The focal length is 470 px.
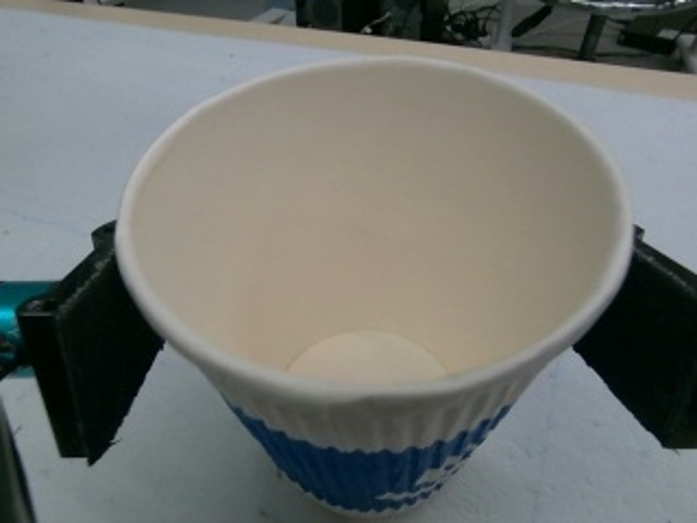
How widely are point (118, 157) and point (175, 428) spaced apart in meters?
0.162

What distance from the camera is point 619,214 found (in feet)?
0.219

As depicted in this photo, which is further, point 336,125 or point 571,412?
point 571,412

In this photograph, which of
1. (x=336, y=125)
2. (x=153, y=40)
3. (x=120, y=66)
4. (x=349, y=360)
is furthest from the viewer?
(x=153, y=40)

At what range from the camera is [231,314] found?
93mm

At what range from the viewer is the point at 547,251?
83 millimetres

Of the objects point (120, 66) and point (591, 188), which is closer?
point (591, 188)

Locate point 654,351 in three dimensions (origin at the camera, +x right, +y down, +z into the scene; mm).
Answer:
(48, 14, 77)

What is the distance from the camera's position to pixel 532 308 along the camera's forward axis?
0.281ft

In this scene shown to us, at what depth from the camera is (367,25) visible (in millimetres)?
1540

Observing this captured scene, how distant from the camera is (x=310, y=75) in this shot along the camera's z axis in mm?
89

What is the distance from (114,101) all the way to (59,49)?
0.390ft

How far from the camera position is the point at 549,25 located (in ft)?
5.977

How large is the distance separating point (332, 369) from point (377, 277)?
0.028 metres

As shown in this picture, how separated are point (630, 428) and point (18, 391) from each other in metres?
0.189

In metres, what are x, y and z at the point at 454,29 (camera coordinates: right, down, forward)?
(0.410, -0.906, 1.866)

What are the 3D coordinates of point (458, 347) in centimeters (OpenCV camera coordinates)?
(2.6, 2.1, 11.5)

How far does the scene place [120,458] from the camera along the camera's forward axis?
134 mm

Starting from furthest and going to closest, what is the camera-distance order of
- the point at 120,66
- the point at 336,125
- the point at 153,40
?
the point at 153,40 → the point at 120,66 → the point at 336,125

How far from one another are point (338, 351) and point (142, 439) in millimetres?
66

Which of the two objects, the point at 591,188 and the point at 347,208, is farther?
the point at 347,208

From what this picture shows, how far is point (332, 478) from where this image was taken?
0.245 feet
